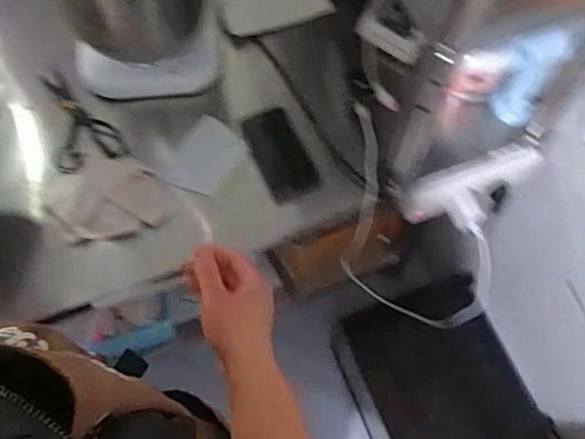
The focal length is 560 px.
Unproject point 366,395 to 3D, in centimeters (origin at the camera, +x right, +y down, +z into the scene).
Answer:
(17.2, 40.6, 129.5)

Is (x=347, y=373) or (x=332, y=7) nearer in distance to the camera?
(x=332, y=7)

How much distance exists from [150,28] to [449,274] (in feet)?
2.87

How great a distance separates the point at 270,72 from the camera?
3.065ft

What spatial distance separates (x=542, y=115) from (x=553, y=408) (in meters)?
0.63

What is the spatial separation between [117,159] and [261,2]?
37.9 centimetres

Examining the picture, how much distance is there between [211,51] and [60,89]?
259 millimetres

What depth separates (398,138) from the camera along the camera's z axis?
84.3 cm

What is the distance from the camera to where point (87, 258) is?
2.607ft

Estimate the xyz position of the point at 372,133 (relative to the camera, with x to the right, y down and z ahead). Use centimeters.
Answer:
(12.2, -13.1, 85.3)

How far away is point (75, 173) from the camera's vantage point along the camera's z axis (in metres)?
0.83

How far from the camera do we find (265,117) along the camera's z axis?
0.88 metres

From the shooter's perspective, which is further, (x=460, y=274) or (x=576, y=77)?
(x=460, y=274)

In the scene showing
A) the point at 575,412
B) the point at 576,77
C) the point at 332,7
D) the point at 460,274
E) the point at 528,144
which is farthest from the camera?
the point at 460,274

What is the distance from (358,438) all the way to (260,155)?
0.75 metres

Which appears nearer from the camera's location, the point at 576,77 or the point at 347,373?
the point at 576,77

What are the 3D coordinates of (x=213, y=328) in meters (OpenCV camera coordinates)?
(-0.070, 0.096, 0.493)

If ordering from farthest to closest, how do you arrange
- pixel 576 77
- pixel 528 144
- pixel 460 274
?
pixel 460 274 → pixel 528 144 → pixel 576 77

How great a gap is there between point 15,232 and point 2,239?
20mm

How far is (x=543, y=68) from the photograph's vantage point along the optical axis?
801 mm

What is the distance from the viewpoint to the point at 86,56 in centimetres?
85.6

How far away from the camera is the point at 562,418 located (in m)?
1.11

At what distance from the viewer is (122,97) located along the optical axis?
2.984ft
